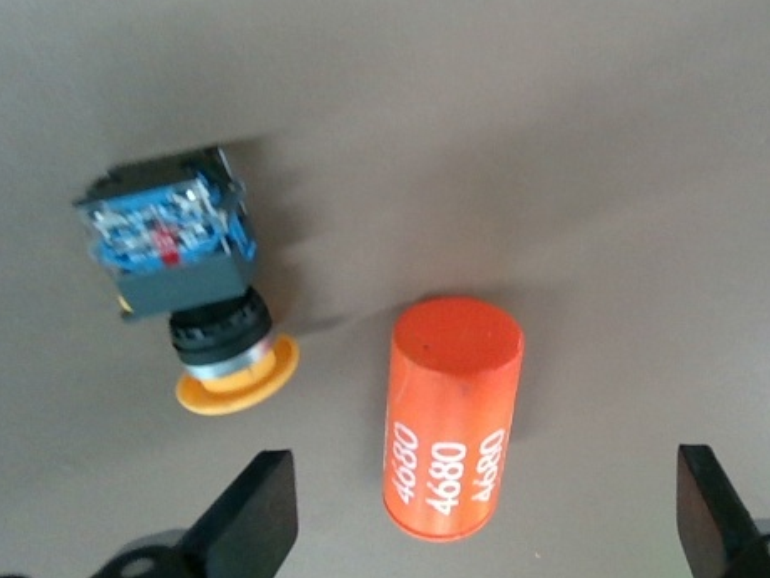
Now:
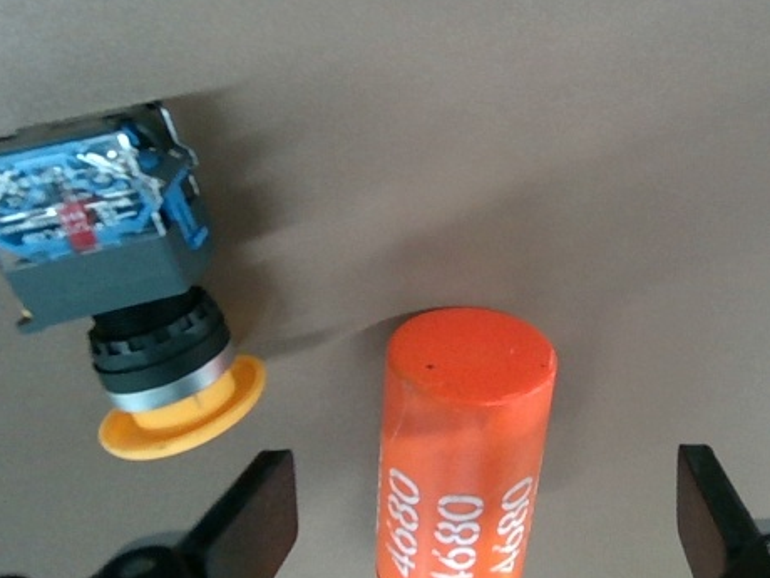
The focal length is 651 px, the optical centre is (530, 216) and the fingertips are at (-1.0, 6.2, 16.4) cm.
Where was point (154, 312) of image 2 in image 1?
[220, 307]
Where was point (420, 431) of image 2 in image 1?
[418, 395]
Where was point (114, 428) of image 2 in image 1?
[188, 390]
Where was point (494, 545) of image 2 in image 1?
[474, 480]
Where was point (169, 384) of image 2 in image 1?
[229, 359]
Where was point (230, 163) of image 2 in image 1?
[270, 189]
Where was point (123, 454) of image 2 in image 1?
[195, 410]
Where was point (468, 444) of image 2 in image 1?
[454, 405]
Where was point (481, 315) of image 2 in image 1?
[466, 305]
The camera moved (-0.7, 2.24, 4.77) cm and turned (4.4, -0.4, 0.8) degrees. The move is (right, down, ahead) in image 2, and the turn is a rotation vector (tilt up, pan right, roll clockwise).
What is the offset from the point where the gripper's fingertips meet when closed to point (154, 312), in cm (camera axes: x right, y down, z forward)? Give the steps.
In image 1: (220, 307)
Lens distortion: small
With the camera's turn undone = (220, 307) rotated by (-4.4, 0.4, -0.8) degrees = (223, 363)
Shift in x = 223 - 154 = 69 px
Pixels from centre = 223 - 530 = -307 px
Depth = (focal length * move right - pixels from centre * move ahead) / shift = (651 * (-0.7) - (-307) * 4.77) / 69 = (-455.7 - (-1464.39)) / 69 = 1008.69 / 69 = 14.6 cm
Right of the camera = (x - centre x) * depth / focal length = (154 - 530) * 14.6 / 651 = -8.4 cm
Down from the camera = (y - centre y) * depth / focal length = (312 - 216) * 14.6 / 651 = 2.2 cm
Offset = (right, down, depth) - fingertips = (-8.4, 2.2, 14.6) - (-1.0, 6.2, 16.4) = (-7.4, -4.0, -1.8) cm
Between the fingers? no
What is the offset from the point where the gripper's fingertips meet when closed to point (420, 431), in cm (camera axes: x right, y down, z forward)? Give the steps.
In image 1: (418, 395)
Lens distortion: small
With the camera's turn undone = (418, 395) rotated by (-4.4, 0.4, -0.8) degrees = (423, 451)
Shift in y = 451 - 431 = 20 px
Pixels from centre = 451 - 216 = 235 px
Depth = (focal length * move down - pixels from centre * move ahead) / shift = (651 * 2.24 - 235 * 4.77) / 20 = (1458.24 - 1120.95) / 20 = 337.29 / 20 = 16.9 cm
Right of the camera = (x - centre x) * depth / focal length = (420 - 530) * 16.9 / 651 = -2.9 cm
Down from the camera = (y - centre y) * depth / focal length = (431 - 216) * 16.9 / 651 = 5.6 cm
Offset = (right, down, depth) - fingertips = (-2.9, 5.6, 16.9) - (-1.0, 6.2, 16.4) = (-1.9, -0.6, 0.5) cm
Between the fingers? maybe
